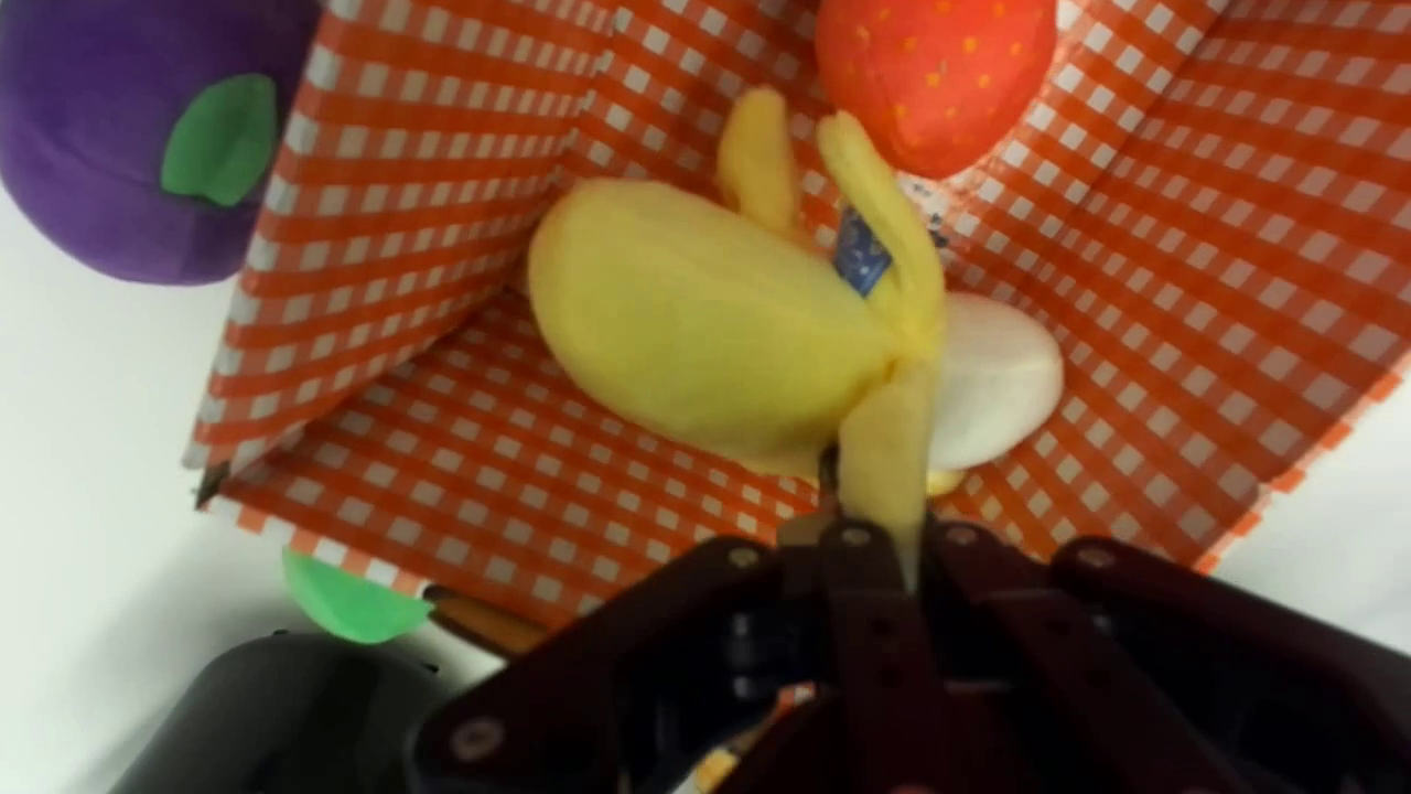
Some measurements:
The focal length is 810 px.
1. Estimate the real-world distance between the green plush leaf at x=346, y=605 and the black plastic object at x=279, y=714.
2.8 inches.
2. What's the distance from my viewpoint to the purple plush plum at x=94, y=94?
6.1 inches.
